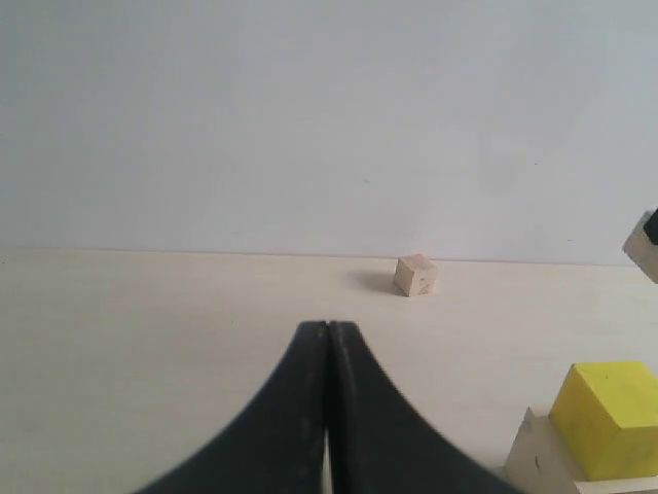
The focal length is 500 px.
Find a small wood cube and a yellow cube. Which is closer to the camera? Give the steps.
Small wood cube: at (414, 278), depth: about 67.1 cm
Yellow cube: at (604, 412), depth: about 35.5 cm
Compare the depths: 35.5 < 67.1
Closer: yellow cube
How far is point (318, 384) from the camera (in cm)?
8.9
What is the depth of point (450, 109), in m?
0.66
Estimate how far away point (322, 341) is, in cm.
10.3
